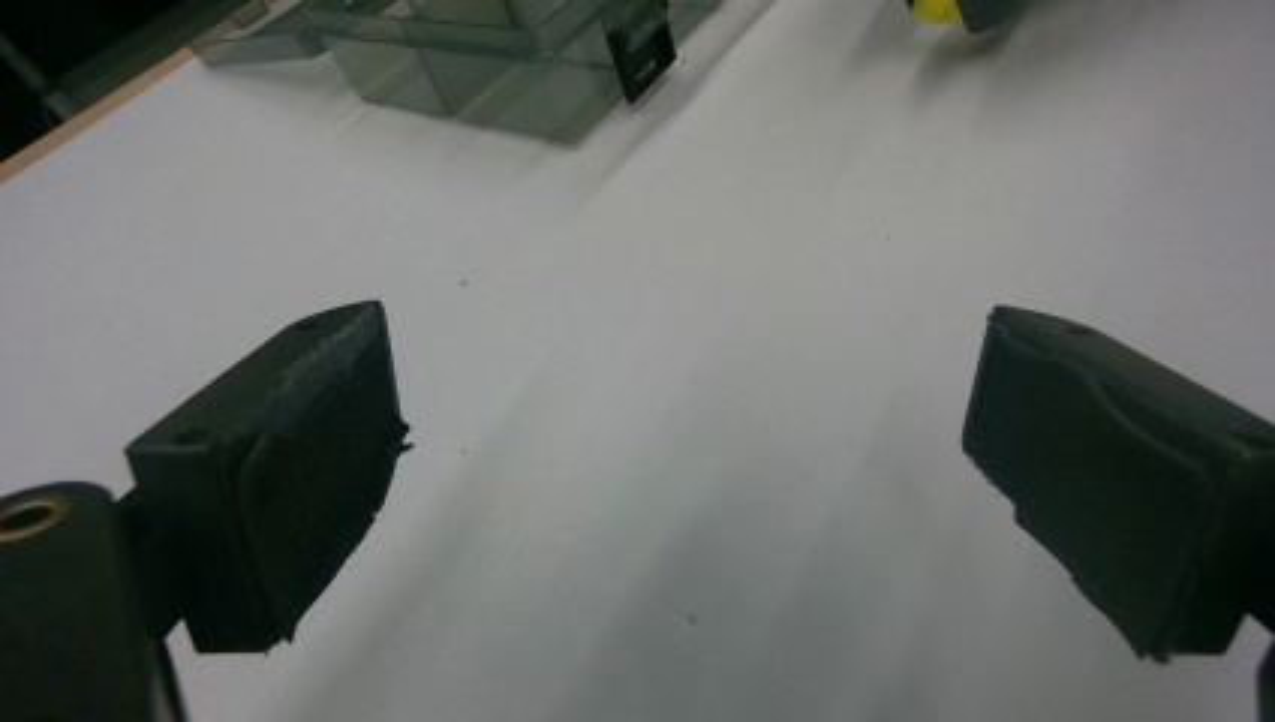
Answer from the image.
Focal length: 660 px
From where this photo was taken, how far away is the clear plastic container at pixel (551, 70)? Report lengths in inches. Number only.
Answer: 7.8
